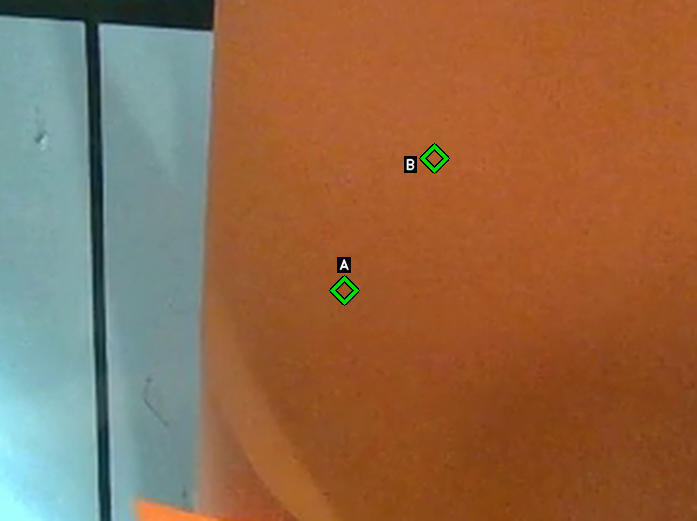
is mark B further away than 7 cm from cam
Yes.
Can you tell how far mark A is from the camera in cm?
Approx. 10.5 cm.
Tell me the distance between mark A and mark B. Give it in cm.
Approx. 1.9 cm.
